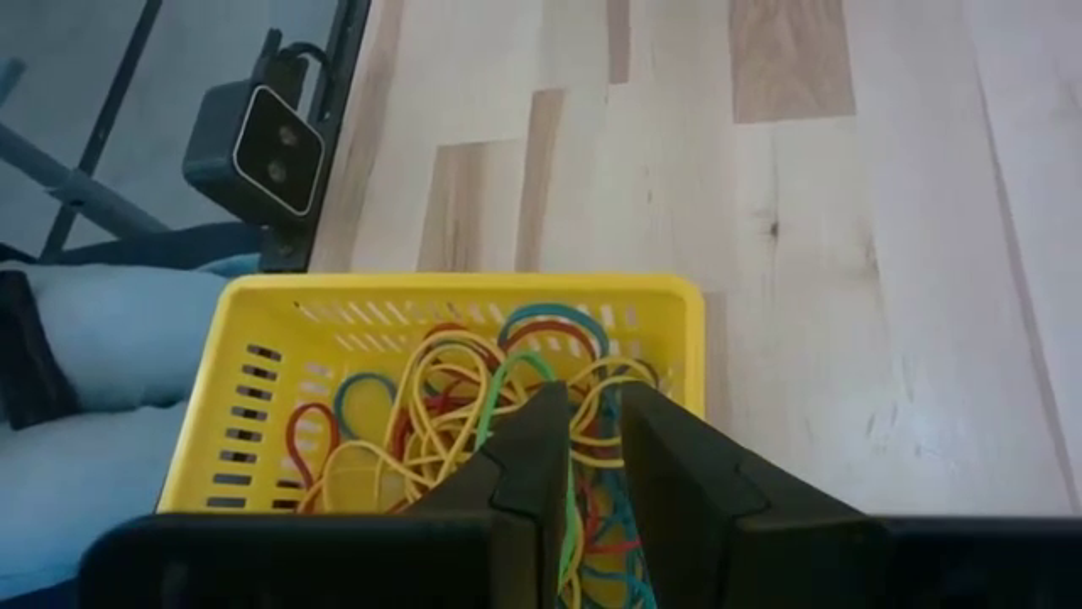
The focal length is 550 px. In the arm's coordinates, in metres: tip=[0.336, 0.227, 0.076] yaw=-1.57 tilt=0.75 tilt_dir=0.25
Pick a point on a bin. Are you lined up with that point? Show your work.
Bin: at (457, 291)
Spot straight below the gripper: (631, 451)
Offset right in the picture ≈ -0.045 m
Offset up in the picture ≈ 0.040 m
Picture right, in the arm's axes = (cos(yaw), sin(yaw)) = (cos(-1.57), sin(-1.57)) = (0.001, -1.000)
Picture up, in the arm's axes = (-sin(yaw), cos(yaw)) = (1.000, 0.001)
Move = offset right × picture right + offset up × picture up = -0.045 × (0.001, -1.000) + 0.040 × (1.000, 0.001) = (0.040, 0.045) m
Goal = tip + move = (0.336, 0.227) + (0.040, 0.045) = (0.376, 0.272) m
Distance to move = √(0.040² + 0.045²) = 0.060 m
Lined up (within 0.02 m)? 0.060 ≥ 0.02, so no
